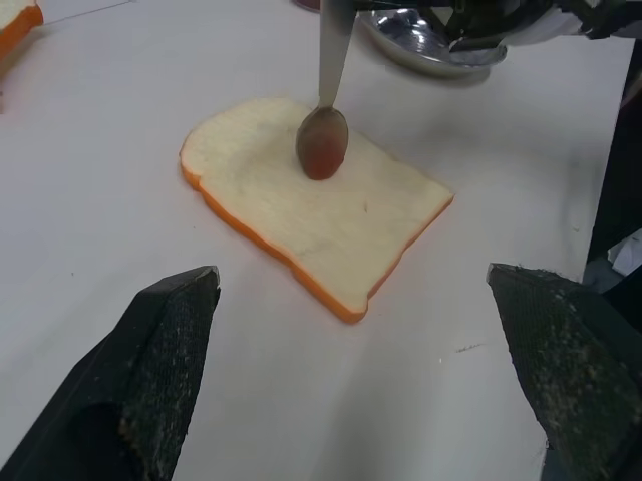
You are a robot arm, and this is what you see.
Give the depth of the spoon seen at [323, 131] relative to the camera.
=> Approximately 19.2 cm.
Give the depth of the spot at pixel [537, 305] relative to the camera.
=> Approximately 8.0 cm.
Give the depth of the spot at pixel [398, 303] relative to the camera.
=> Approximately 19.4 cm.
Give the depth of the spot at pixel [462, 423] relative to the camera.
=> Approximately 16.3 cm.
